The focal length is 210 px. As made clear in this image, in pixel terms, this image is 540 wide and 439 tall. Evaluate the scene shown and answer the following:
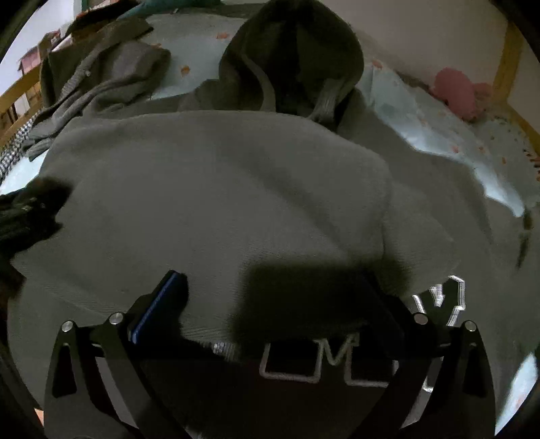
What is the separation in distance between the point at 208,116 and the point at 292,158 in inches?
3.02

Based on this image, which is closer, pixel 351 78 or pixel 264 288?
pixel 264 288

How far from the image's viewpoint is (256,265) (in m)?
0.104

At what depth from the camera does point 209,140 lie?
5.25 inches

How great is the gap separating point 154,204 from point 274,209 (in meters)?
0.078

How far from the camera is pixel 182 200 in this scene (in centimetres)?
12.0

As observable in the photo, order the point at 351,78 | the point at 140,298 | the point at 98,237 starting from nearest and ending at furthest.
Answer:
the point at 140,298 → the point at 98,237 → the point at 351,78

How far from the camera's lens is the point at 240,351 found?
0.087 meters

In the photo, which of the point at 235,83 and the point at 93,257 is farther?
the point at 235,83

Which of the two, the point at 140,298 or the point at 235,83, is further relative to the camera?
the point at 235,83

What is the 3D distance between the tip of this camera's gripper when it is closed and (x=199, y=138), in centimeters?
10.7

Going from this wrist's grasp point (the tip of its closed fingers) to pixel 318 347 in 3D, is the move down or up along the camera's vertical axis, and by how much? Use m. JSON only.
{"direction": "down", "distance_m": 0.028}

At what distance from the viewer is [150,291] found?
0.329 feet

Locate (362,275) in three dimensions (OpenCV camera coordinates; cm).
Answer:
(4.8, 2.9, 9.4)

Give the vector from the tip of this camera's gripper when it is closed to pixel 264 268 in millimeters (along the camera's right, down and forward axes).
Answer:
(-3, -11, -26)

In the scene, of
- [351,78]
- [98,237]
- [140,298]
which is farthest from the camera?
[351,78]

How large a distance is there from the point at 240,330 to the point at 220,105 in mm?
213

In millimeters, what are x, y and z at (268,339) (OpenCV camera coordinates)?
(0, 60, 90)

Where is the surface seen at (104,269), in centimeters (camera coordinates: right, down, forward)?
(-11.1, 3.5, 10.4)

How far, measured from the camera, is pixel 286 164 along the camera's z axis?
0.120m

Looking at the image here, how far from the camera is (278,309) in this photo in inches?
3.78

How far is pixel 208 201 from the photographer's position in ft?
0.392

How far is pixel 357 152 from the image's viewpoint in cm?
12.0

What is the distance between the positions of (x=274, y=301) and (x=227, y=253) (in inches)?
1.40

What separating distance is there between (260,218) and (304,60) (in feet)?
0.811

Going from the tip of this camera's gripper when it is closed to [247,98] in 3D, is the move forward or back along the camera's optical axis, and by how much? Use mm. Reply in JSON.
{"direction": "forward", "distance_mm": 79}
